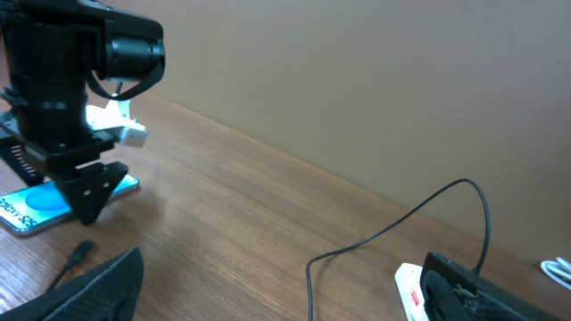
Query: Should the hand be moved left or right to match up with the phone?
Result: The lateral correction needed for the phone is to the left.
Query: Along the tool's pointing axis, how far past the tip is the phone?
Result: Counting only the direction the gripper points, the phone is ahead of the jaw tips by 7.5 inches.
